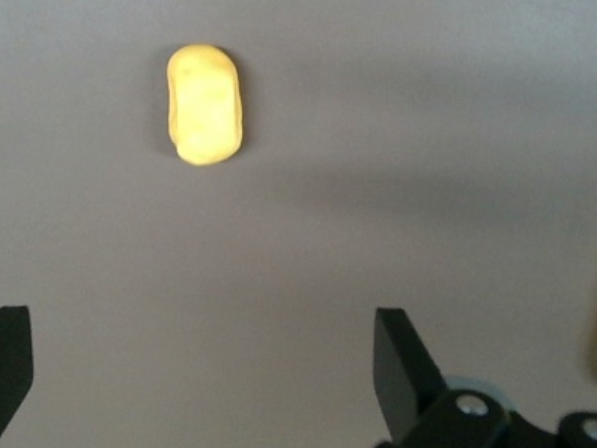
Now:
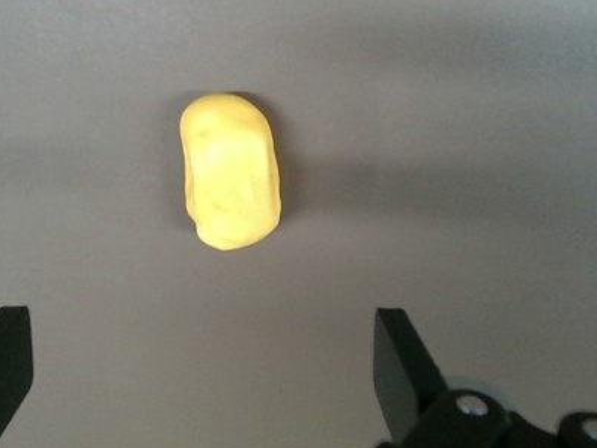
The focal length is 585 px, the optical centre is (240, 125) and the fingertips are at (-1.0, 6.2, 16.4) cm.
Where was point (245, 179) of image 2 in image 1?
[216, 108]
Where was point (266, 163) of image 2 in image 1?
[233, 96]
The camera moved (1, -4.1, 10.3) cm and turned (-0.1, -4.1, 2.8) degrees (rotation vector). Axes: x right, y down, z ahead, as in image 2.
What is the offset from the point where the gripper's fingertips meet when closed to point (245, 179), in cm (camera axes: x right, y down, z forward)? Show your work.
Match in image 1: (216, 108)
Lens distortion: small
Corrected for the turn = (216, 108) rotated by (0.1, 4.1, -2.8) degrees = (257, 107)
Parallax in y = 107 - 179 = -72 px
Pixels from centre = 107 - 125 = -18 px
Depth = (focal length × move down - pixels from centre × move ahead) / parallax = (585 × (-4.1) - (-18) × 10.3) / (-72) = (-2398.5 - (-185.4)) / (-72) = -2213.1 / (-72) = 30.7 cm
Right of the camera = (x - centre x) × depth / focal length = (245 - 240) × 30.7 / 585 = 0.3 cm
Down from the camera = (y - centre y) × depth / focal length = (179 - 125) × 30.7 / 585 = 2.8 cm
From the fingertips = (right, down, depth) - fingertips = (0.3, 2.8, 30.7) - (-1.0, 6.2, 16.4) = (1.3, -3.4, 14.3) cm
Between the fingers? no
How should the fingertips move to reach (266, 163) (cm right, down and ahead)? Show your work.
Match in image 1: (233, 96)
Lens distortion: small
Corrected for the turn = (233, 96) rotated by (0.1, 4.1, -2.8) degrees = (273, 94)
Parallax in y = 94 - 163 = -69 px
Pixels from centre = 94 - 125 = -31 px
Depth = (focal length × move down - pixels from centre × move ahead) / parallax = (585 × (-4.1) - (-31) × 10.3) / (-69) = (-2398.5 - (-319.3)) / (-69) = -2079.2 / (-69) = 30.1 cm
Right of the camera = (x - centre x) × depth / focal length = (266 - 240) × 30.1 / 585 = 1.3 cm
Down from the camera = (y - centre y) × depth / focal length = (163 - 125) × 30.1 / 585 = 2.0 cm
From the fingertips = (right, down, depth) - fingertips = (1.3, 2.0, 30.1) - (-1.0, 6.2, 16.4) = (2.3, -4.2, 13.7) cm
Between the fingers? no
